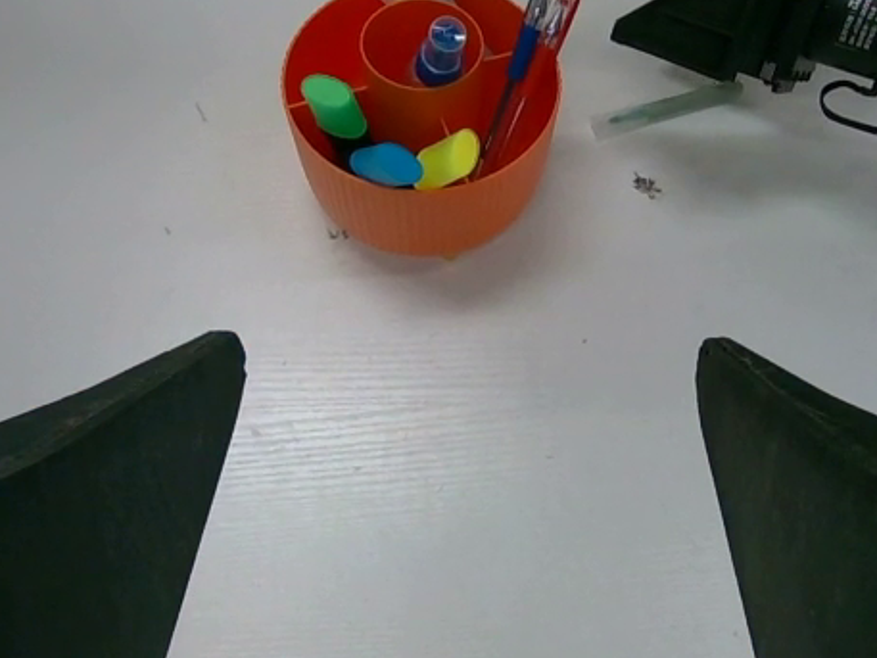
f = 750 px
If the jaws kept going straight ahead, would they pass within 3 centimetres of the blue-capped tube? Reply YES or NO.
NO.
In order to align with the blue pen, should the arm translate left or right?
Right.
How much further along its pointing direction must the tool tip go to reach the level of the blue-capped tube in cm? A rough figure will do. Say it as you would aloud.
Twenty centimetres.
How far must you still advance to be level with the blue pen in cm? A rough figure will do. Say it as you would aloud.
Twenty-seven centimetres.
